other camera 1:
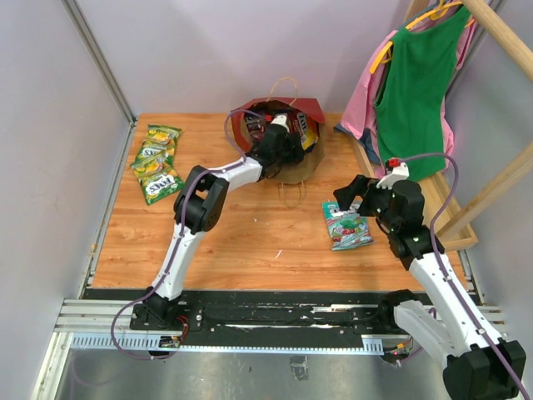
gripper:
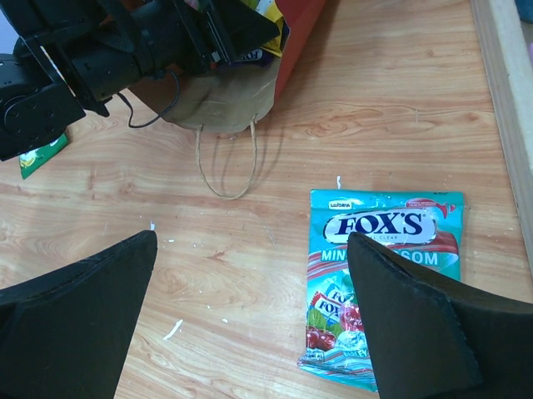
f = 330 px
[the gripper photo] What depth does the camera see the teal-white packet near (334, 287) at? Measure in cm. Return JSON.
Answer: {"estimate_cm": 28.4}
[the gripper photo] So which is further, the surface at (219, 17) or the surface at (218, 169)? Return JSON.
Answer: {"estimate": "surface at (218, 169)"}
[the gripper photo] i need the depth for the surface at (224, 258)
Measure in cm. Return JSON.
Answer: {"estimate_cm": 37.0}
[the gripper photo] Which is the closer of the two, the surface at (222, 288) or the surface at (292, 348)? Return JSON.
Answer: {"estimate": "surface at (292, 348)"}
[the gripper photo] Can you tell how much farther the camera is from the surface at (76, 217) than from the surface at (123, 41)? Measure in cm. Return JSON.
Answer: {"estimate_cm": 23.3}
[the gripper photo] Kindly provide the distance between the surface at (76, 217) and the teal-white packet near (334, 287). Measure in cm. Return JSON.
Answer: {"estimate_cm": 42.7}
